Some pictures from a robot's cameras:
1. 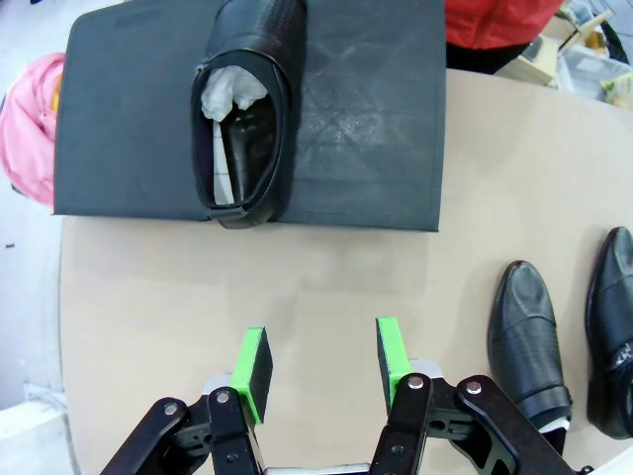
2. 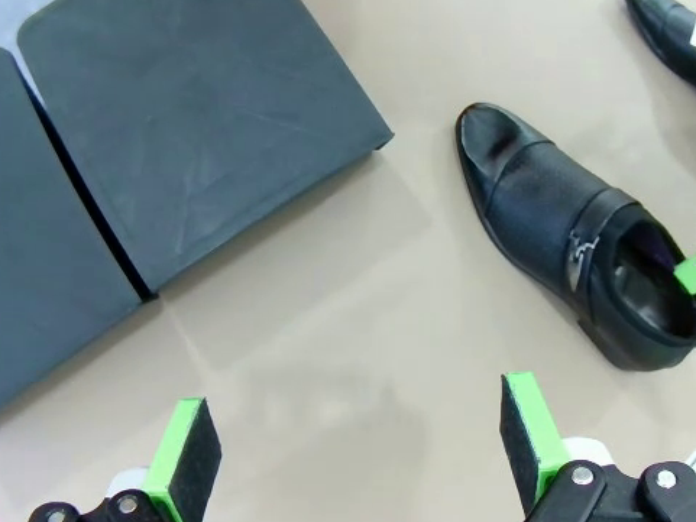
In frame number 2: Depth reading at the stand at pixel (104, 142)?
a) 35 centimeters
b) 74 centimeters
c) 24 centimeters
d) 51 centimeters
a) 35 centimeters

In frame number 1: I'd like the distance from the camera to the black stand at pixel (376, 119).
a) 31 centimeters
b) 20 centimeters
a) 31 centimeters

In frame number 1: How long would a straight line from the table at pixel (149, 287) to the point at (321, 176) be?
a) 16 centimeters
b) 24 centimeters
b) 24 centimeters

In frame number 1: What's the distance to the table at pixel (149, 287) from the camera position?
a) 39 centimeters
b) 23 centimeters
a) 39 centimeters

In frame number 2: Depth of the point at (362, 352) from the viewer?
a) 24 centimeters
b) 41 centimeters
b) 41 centimeters

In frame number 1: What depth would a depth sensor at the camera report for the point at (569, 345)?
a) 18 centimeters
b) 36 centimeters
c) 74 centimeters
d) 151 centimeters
b) 36 centimeters

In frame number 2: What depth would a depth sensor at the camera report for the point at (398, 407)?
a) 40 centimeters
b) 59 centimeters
a) 40 centimeters

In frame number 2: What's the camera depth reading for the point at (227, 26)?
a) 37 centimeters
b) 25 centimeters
a) 37 centimeters

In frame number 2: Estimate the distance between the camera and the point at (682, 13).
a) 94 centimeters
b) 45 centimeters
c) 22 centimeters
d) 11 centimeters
b) 45 centimeters

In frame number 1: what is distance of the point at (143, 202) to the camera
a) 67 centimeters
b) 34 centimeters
b) 34 centimeters

